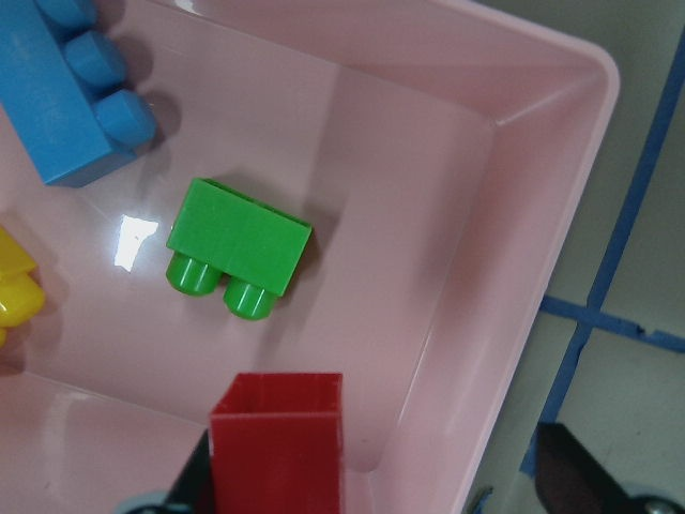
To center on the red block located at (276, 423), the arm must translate left.
